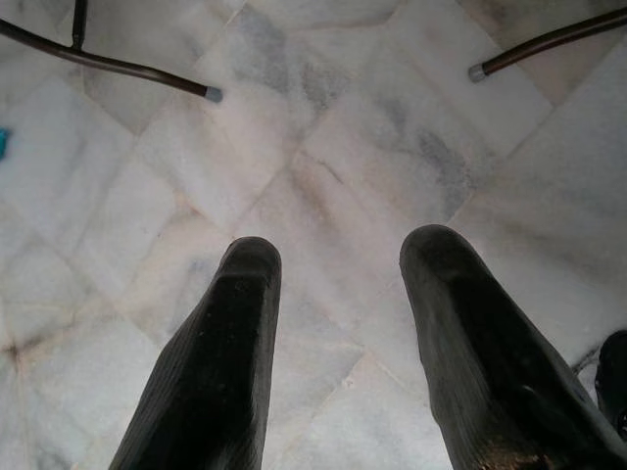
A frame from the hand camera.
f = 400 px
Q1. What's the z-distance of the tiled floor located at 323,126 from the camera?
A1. The tiled floor located at 323,126 appears at a camera distance of 68.2 cm.

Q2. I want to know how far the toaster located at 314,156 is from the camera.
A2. There isn't a toaster in this view.

